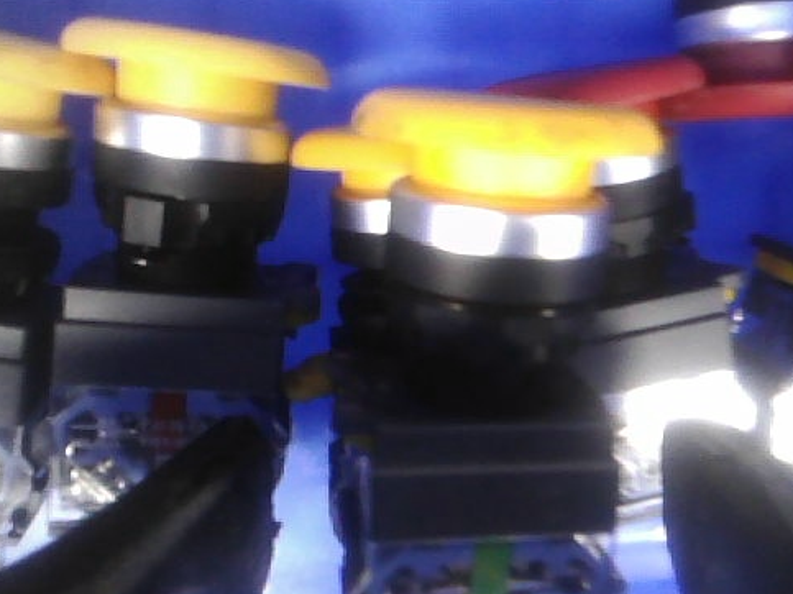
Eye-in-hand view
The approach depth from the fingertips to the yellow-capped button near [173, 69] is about 0.4 inches.
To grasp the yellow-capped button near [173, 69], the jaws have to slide left.
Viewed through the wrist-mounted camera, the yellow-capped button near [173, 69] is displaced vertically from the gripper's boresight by 2.4 inches up.
